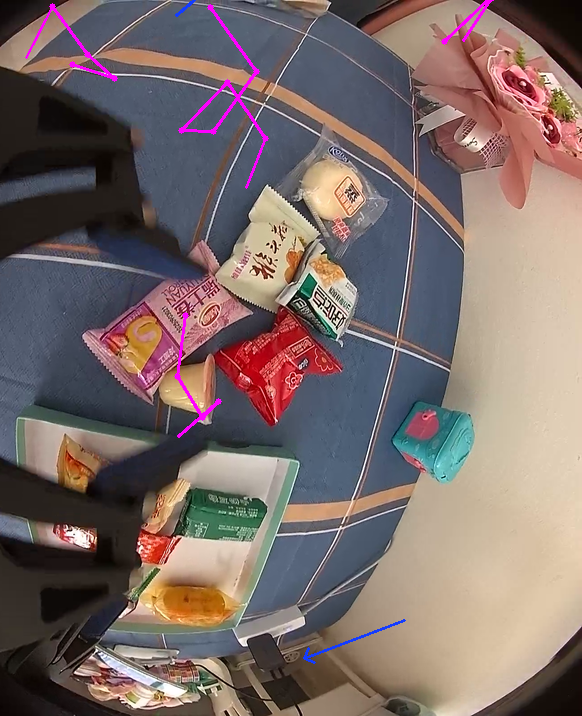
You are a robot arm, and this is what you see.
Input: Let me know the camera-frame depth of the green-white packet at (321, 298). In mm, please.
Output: Approx. 210 mm.
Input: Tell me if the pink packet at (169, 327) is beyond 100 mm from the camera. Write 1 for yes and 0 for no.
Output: 1
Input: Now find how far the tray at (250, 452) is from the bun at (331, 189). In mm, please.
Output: Approx. 216 mm.
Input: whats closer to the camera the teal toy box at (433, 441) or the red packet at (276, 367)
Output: The red packet.
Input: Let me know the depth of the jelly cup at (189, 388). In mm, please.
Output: Approx. 174 mm.
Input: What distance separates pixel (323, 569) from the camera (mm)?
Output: Approx. 308 mm.
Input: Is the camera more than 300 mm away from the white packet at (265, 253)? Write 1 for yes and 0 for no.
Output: 0
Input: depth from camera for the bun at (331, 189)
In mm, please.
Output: Approx. 182 mm.
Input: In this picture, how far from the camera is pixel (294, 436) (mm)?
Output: Approx. 248 mm.
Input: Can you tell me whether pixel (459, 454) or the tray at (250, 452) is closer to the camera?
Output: The tray at (250, 452).
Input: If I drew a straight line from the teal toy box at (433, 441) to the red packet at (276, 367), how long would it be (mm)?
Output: Approx. 217 mm.
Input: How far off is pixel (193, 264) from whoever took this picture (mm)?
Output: Approx. 95 mm.
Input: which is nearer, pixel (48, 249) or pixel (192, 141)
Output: Pixel (48, 249).
